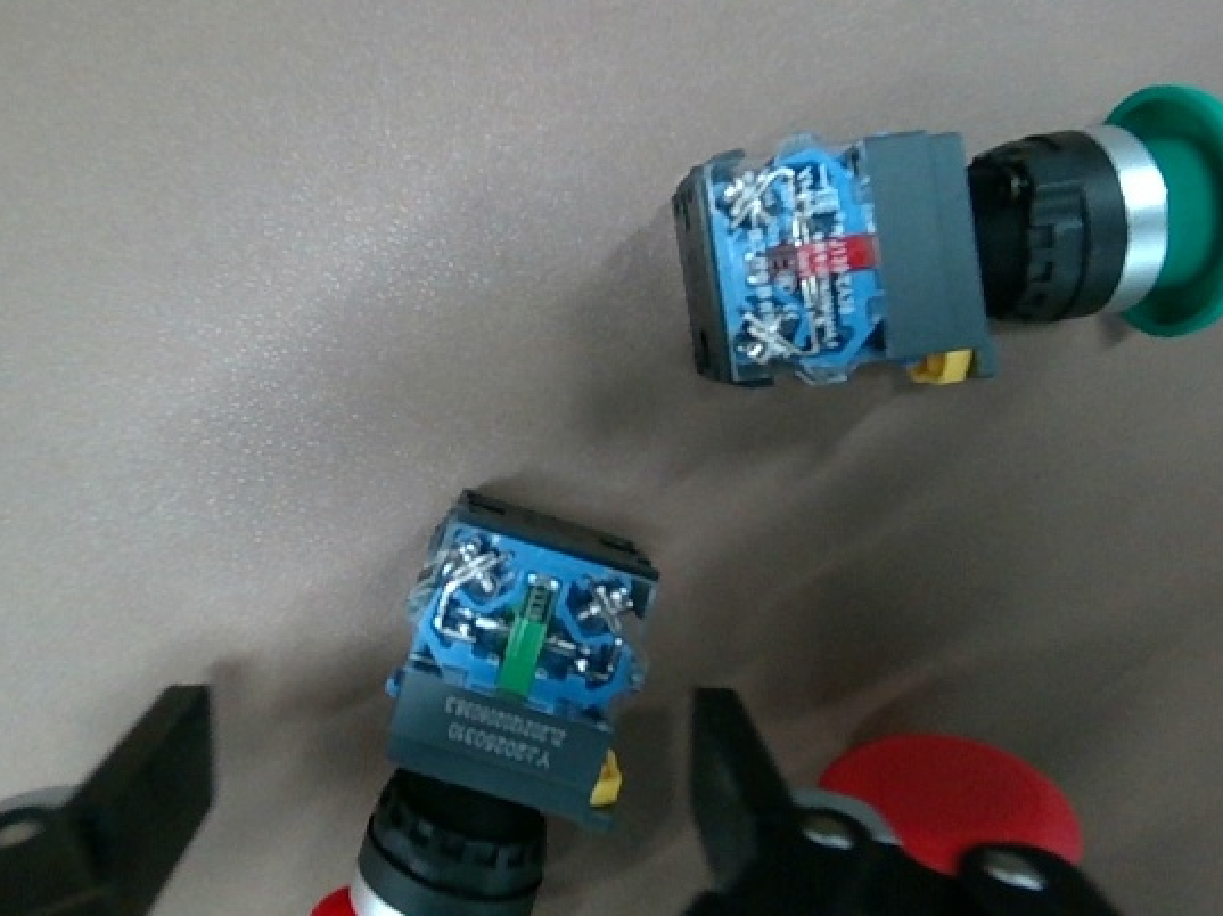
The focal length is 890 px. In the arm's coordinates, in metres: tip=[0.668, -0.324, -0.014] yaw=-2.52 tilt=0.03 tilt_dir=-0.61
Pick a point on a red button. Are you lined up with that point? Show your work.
Red button: at (515, 700)
Where the gripper would land: (452, 713)
Error right in the picture ≈ 0.012 m
Error up in the picture ≈ 0.016 m
Picture right, in the arm's axes = (cos(yaw), sin(yaw)) = (cos(-2.52), sin(-2.52)) = (-0.813, -0.582)
Picture up, in the arm's axes = (-sin(yaw), cos(yaw)) = (0.582, -0.813)
Move = error right × picture right + error up × picture up = 0.012 × (-0.813, -0.582) + 0.016 × (0.582, -0.813) = (0.000, -0.020) m
Goal = tip + move = (0.668, -0.324) + (0.000, -0.020) = (0.668, -0.344) m
Distance to move = √(0.000² + (-0.020)²) = 0.02000 m
Lined up (within 0.02 m)? 0.02000 ≥ 0.02, so no
